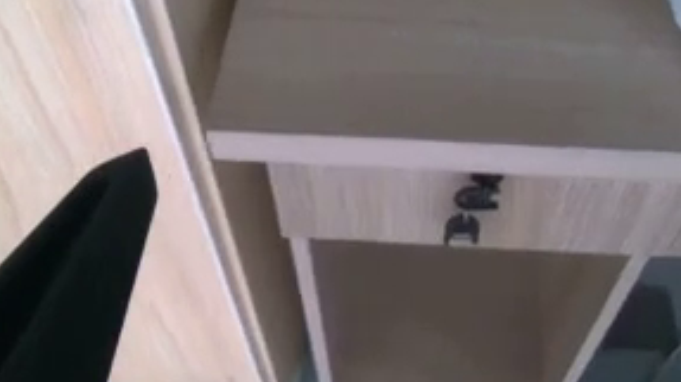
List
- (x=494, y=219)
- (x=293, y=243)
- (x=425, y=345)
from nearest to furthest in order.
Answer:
(x=494, y=219), (x=293, y=243), (x=425, y=345)

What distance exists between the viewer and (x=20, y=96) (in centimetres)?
53.8

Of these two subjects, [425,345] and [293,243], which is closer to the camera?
[293,243]

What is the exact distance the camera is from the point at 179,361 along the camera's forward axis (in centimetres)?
91.2

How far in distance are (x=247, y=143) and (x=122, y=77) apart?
0.10m

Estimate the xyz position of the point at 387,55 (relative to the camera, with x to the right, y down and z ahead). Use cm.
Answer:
(3.0, -8.6, 50.7)

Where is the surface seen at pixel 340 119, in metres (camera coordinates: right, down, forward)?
(0.000, -0.042, 0.477)

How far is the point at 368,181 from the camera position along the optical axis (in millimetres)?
524

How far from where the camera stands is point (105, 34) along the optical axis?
0.48 m

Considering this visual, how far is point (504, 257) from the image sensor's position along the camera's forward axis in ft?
3.56

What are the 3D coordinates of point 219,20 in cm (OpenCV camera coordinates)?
(-8.8, -12.3, 57.7)

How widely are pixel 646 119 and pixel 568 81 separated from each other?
53 millimetres

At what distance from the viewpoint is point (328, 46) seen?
0.51 meters

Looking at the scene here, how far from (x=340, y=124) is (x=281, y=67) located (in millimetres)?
61

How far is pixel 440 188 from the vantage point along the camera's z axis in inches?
20.32

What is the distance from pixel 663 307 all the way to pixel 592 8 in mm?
771

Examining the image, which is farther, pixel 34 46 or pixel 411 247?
pixel 411 247

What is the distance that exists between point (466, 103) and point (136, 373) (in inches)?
25.25

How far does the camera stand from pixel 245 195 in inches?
27.82

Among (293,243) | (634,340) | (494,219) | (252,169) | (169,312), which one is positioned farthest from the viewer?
(634,340)

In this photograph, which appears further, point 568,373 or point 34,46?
point 568,373

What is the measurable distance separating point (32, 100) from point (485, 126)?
0.995 ft

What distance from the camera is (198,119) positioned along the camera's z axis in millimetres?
550
